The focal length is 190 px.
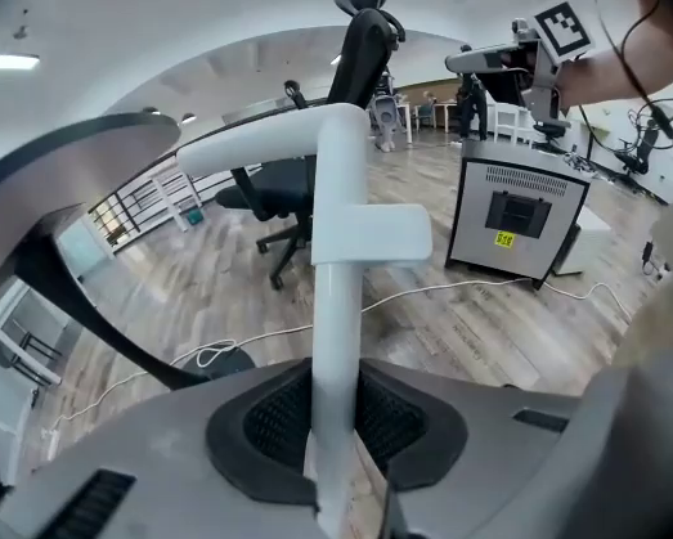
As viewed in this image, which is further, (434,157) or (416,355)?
(434,157)

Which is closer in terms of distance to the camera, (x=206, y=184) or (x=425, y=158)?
(x=425, y=158)

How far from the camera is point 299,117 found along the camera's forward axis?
0.304ft

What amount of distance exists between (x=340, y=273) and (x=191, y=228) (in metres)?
2.57

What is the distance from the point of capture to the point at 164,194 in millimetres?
1555

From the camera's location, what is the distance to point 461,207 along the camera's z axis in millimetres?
591

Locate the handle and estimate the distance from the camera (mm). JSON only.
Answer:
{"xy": [339, 310], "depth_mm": 89}

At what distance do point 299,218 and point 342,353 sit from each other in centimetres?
91.0

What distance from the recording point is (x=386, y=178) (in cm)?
179.3

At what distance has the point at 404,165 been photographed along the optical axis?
2.04 metres

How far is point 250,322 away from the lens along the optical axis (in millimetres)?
780

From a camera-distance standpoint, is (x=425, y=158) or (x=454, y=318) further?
(x=425, y=158)

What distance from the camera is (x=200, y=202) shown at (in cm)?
248.8

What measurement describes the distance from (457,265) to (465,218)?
0.889 feet

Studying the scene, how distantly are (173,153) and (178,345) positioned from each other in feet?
9.62

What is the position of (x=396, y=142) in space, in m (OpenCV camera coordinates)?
(1.185, -2.440, 3.257)

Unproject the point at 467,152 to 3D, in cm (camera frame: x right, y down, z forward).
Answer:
(43.2, -37.8, 51.0)

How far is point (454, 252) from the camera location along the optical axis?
72.1cm
